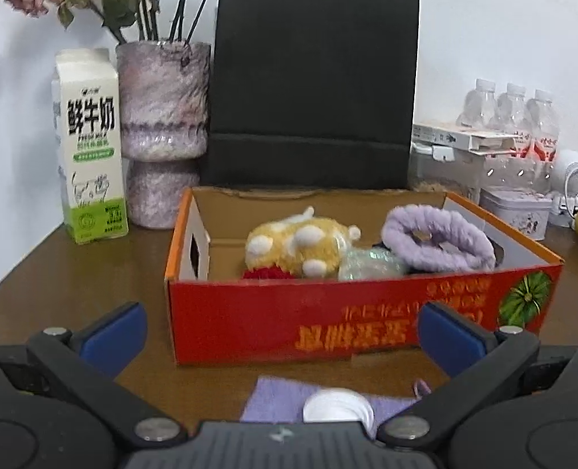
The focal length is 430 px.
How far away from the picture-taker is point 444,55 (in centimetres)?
60.0

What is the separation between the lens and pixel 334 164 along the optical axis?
0.53m

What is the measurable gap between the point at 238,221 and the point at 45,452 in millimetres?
452

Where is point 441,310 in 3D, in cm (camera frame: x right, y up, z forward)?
(4.8, -2.5, 12.9)

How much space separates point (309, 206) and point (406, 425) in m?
0.45

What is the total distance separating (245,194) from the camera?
48.6cm

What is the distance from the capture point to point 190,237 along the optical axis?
392 millimetres

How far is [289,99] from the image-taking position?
0.50 m

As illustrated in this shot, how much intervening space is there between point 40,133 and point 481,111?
2.329ft

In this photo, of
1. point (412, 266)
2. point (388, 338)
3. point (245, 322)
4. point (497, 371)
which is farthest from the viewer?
point (412, 266)

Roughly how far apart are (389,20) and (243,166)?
0.853 feet

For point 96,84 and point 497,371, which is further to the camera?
point 96,84

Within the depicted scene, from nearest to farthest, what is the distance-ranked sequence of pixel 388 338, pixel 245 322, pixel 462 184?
pixel 245 322 → pixel 388 338 → pixel 462 184

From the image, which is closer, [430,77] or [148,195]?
[148,195]

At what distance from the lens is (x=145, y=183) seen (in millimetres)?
525

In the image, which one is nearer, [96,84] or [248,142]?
[96,84]

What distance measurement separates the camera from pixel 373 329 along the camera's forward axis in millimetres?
306

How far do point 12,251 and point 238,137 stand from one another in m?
0.49

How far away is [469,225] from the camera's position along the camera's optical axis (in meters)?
0.34

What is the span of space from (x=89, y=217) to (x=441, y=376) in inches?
16.62

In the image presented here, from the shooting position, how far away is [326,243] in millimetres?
370

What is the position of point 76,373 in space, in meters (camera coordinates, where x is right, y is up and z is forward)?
(-0.042, -0.029, 0.075)

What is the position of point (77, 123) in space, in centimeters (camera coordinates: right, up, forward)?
(-24.3, 12.4, 43.5)
